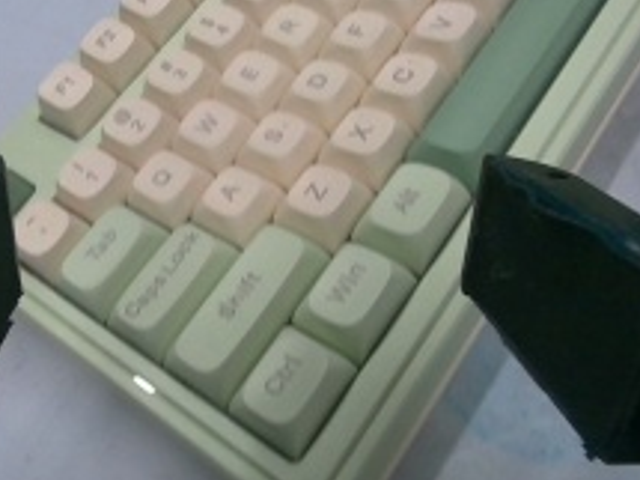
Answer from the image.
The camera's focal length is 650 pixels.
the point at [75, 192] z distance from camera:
159 mm
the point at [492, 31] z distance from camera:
172 mm
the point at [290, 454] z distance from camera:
129 mm
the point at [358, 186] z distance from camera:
150 mm
